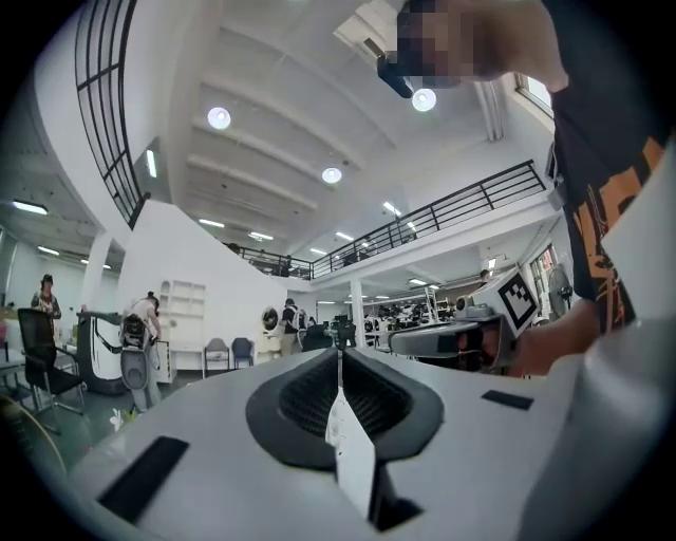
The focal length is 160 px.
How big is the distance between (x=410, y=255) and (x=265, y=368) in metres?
3.838

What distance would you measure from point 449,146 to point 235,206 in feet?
22.325

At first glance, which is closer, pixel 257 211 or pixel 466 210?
pixel 466 210

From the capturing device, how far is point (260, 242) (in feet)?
20.085

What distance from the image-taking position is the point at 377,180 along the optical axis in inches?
165.77

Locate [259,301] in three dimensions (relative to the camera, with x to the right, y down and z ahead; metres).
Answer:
(-1.857, 0.749, 3.469)

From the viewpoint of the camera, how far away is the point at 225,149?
309.6 centimetres

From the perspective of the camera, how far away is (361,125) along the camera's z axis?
3020mm

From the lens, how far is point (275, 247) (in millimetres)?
6395

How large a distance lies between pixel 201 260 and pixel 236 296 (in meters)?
1.059

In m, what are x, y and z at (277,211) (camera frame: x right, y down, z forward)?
(-2.192, -2.077, 5.303)

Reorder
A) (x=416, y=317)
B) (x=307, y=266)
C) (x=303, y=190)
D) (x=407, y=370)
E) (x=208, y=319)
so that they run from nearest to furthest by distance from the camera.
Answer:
(x=407, y=370) < (x=208, y=319) < (x=416, y=317) < (x=303, y=190) < (x=307, y=266)

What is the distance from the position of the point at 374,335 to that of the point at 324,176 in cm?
418.8

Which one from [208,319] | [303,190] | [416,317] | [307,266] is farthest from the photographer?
[307,266]

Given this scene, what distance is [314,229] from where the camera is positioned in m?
5.804

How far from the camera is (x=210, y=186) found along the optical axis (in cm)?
383.6

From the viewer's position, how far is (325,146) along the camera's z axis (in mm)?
3517

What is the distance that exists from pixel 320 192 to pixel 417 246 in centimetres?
340.5

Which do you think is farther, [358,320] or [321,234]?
[321,234]

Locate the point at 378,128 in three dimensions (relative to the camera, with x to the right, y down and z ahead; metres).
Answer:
(0.963, -3.406, 3.018)

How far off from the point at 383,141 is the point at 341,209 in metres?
2.437

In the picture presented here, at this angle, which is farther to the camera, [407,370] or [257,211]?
[257,211]

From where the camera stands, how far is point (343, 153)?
3550 mm
